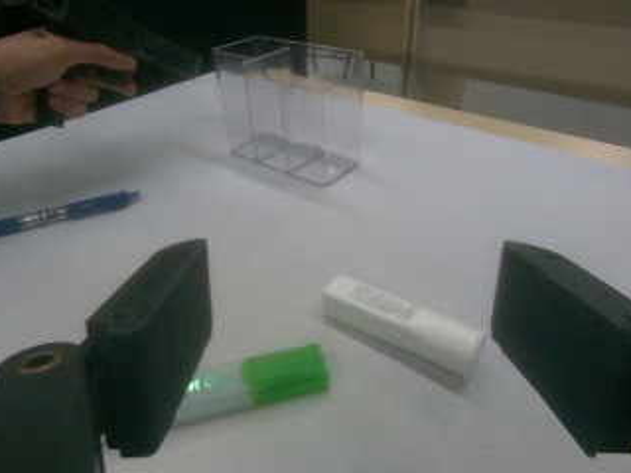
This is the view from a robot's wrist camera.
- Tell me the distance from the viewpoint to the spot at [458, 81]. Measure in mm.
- The spot at [458, 81] sits about 1713 mm away.
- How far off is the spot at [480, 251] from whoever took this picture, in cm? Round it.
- Close to 30 cm.
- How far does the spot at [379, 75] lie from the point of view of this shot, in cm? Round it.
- Approximately 241 cm.
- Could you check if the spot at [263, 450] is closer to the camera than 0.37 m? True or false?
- true
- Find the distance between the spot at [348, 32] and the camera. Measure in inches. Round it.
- Estimated at 72 in.
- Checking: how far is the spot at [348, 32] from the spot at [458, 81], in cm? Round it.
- I get 52 cm.
